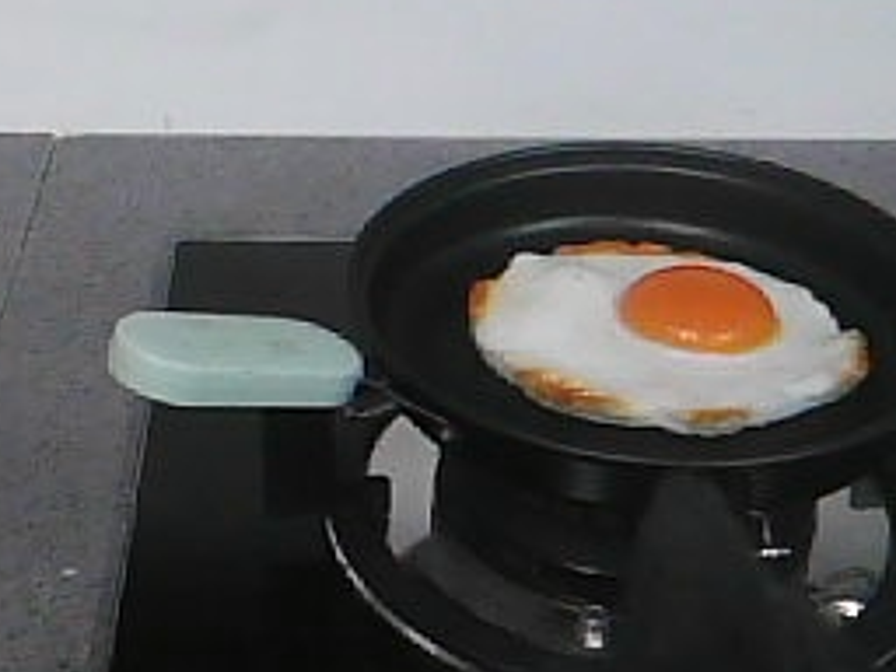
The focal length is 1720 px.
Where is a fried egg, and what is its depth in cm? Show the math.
Pixel: (617, 330)
Edge pixels: (471, 313), (871, 363)
Size in pixels = √((871 - 471)² + (363 - 313)²) = 403 px
Real size ≈ 10.8 cm
Distance from the camera = focal length × real size / size in pixels = 1720 × 10.8 / 403 = 46.1 cm
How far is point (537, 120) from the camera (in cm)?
75.7
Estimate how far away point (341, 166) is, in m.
0.733
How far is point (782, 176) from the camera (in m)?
0.527
